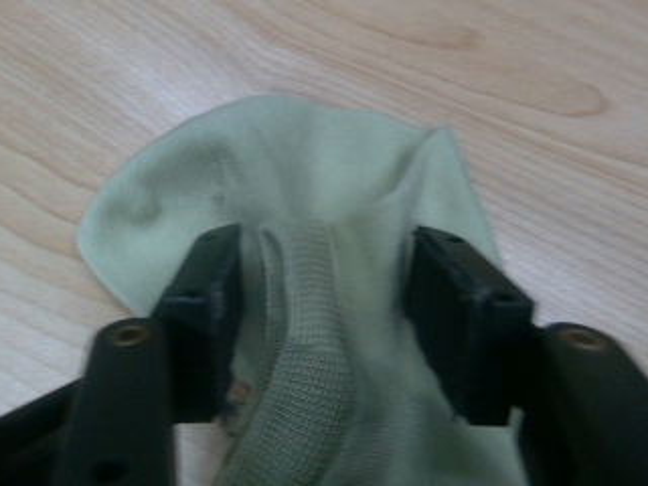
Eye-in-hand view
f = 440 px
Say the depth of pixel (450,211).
Somewhere near 10.3 cm.
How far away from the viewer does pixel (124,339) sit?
It's about 6.4 cm away.
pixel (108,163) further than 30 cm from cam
no
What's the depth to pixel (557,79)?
That's 13.9 cm.
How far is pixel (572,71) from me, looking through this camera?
Pixel (572,71) sits about 14.0 cm away.
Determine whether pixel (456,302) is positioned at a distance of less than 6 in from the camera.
yes
